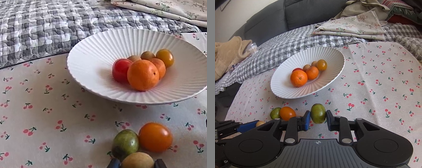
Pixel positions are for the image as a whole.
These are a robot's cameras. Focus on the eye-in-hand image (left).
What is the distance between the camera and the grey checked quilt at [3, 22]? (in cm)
39.4 cm.

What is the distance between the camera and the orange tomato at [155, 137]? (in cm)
19.7 cm.

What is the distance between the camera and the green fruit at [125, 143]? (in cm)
19.2 cm.

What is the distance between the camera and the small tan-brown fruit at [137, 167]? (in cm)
13.1 cm.

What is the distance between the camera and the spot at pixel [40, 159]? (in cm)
20.8 cm.

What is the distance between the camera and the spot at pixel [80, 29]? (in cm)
39.8 cm.

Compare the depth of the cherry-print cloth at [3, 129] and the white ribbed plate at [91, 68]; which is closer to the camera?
The cherry-print cloth.

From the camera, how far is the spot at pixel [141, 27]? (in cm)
41.7 cm.

